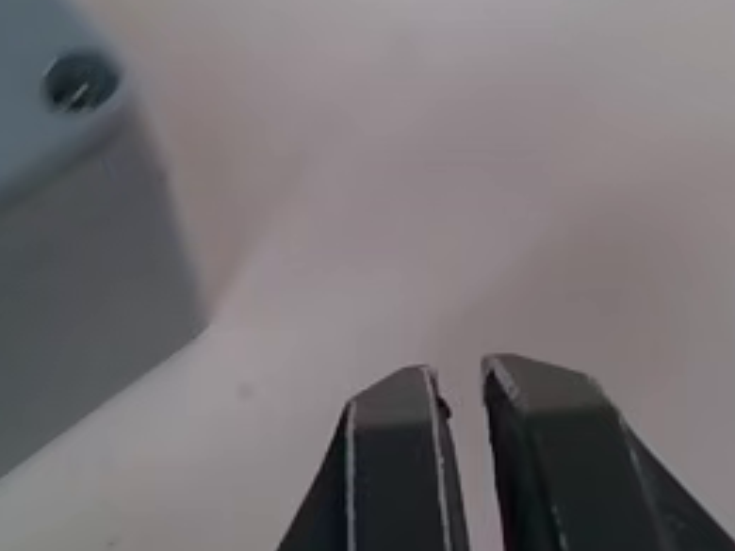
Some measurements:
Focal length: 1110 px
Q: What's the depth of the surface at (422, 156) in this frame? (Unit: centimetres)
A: 16.8 centimetres
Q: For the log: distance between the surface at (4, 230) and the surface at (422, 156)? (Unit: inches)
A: 2.9 inches
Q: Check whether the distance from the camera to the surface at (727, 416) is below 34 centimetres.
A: yes
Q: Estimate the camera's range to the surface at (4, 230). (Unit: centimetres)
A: 10.9 centimetres
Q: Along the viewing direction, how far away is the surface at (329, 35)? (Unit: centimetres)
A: 17.7 centimetres
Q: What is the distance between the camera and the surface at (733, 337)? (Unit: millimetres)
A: 154 millimetres
